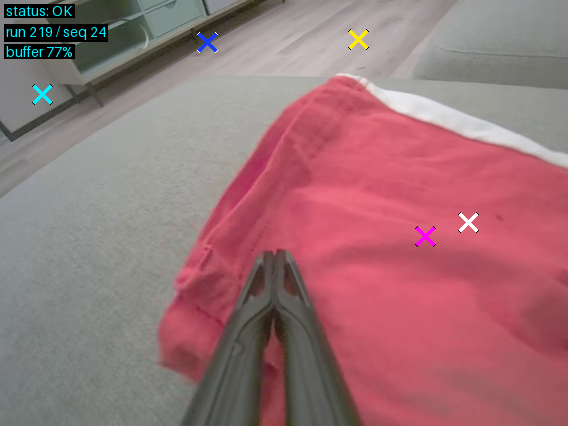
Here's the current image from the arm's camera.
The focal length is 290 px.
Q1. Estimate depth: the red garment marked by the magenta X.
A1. That's 3.8in.

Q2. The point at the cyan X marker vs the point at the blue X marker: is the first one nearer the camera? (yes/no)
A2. Yes.

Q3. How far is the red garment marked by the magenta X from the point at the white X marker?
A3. About 0.9in.

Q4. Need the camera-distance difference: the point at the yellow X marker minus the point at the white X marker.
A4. 57.9in behind.

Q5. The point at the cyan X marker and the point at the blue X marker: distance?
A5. They're about 46.0in apart.

